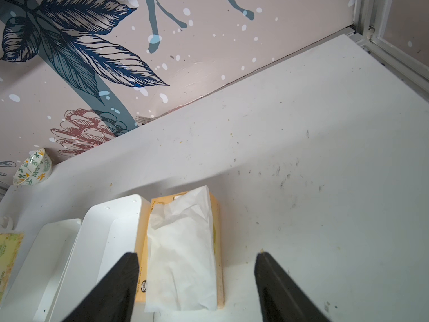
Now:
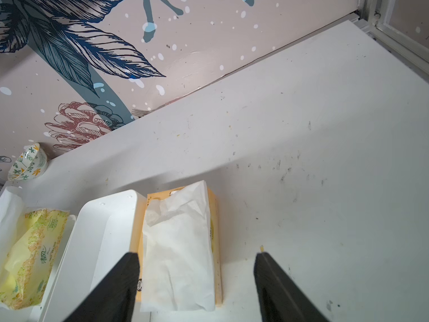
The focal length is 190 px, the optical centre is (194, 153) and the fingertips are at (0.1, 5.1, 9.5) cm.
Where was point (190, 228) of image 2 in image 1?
[193, 231]
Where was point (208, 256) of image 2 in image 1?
[210, 258]
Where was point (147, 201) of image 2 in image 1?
[151, 205]
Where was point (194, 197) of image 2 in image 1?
[197, 201]
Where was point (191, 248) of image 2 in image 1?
[194, 250]
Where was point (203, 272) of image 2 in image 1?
[205, 274]
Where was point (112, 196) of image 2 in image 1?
[117, 200]
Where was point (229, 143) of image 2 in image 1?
[230, 150]
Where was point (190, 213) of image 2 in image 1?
[193, 217]
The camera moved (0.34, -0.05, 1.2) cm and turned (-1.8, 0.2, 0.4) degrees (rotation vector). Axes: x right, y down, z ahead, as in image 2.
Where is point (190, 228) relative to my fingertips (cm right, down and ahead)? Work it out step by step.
Match in image 1: (193, 231)
Lens distortion: small
With the camera's turn undone = (193, 231) rotated by (1.8, -0.2, -0.4) degrees = (193, 224)
Disparity in y = 224 - 228 = -4 px, too small to triangulate
Depth ≈ 20.9 cm
Right of the camera ≈ -0.4 cm
Down from the camera ≈ 7.7 cm
From the fingertips = (right, down, depth) - fingertips = (-0.4, 7.7, 20.9) - (0.1, 5.1, 9.5) = (-0.5, 2.6, 11.4) cm
Between the fingers? no
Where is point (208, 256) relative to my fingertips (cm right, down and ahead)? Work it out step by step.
Match in image 1: (210, 258)
Lens distortion: small
With the camera's turn undone = (210, 258) rotated by (1.8, -0.2, -0.4) degrees = (210, 250)
Disparity in y = 250 - 256 = -6 px, too small to triangulate
Depth ≈ 19.0 cm
Right of the camera ≈ 1.4 cm
Down from the camera ≈ 9.6 cm
From the fingertips = (right, down, depth) - fingertips = (1.4, 9.6, 19.0) - (0.1, 5.1, 9.5) = (1.3, 4.5, 9.5) cm
Between the fingers? no
